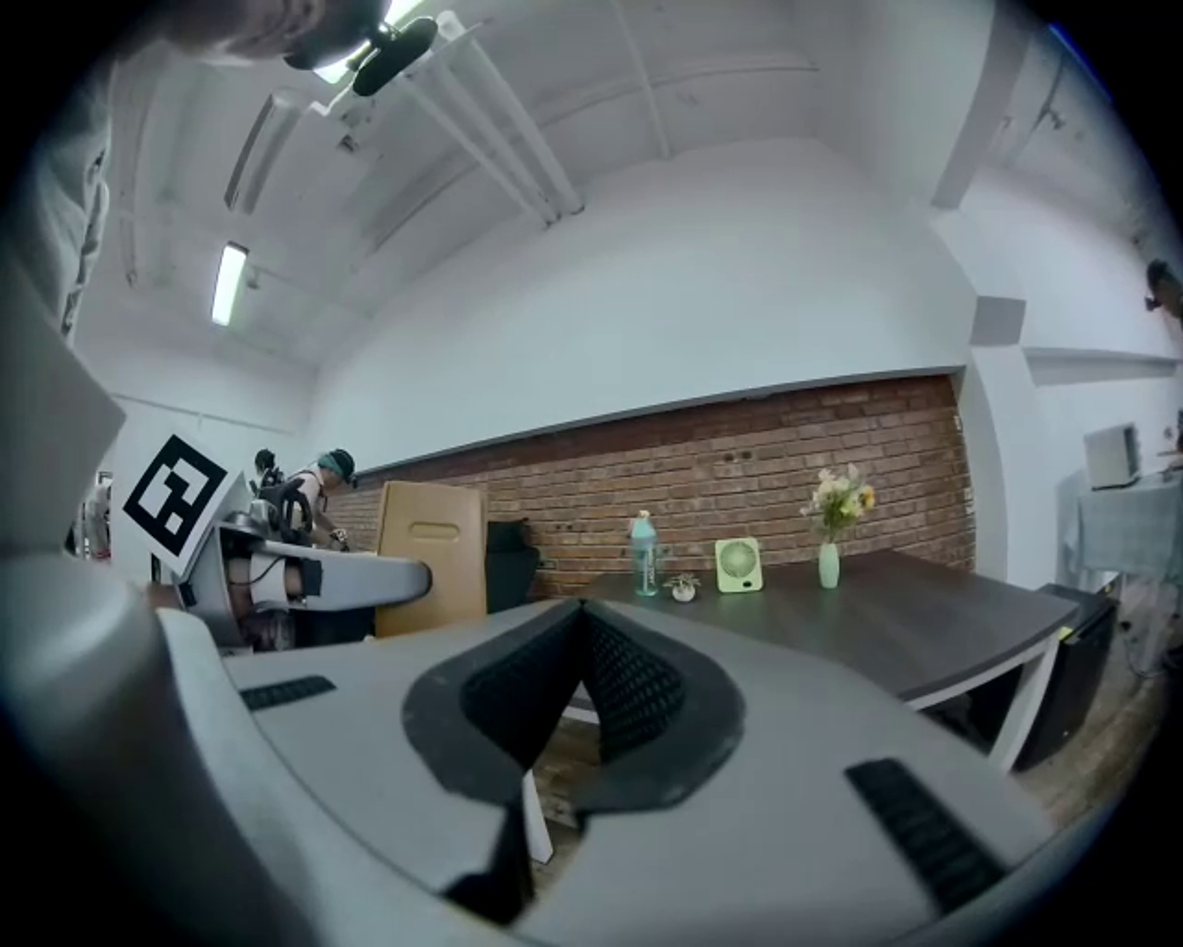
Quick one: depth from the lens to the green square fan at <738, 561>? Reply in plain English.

767 millimetres or so.

